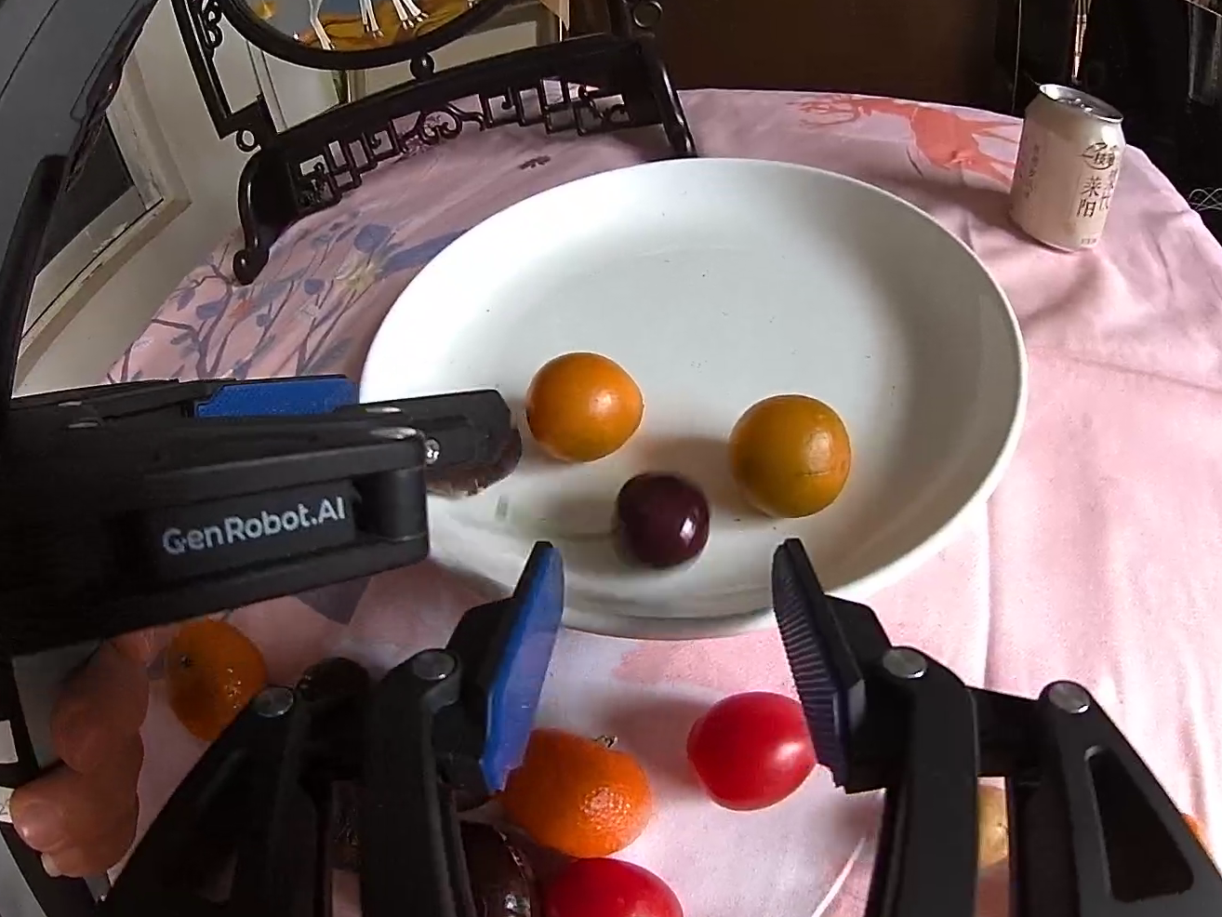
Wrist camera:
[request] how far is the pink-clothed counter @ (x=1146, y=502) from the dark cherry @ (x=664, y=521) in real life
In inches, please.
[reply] 7.1 in.
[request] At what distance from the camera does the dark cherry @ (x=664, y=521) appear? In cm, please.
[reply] 15.6 cm.
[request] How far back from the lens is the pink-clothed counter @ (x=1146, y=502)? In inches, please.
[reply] 6.3 in.
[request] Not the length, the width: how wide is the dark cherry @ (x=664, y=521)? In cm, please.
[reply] 2.7 cm.
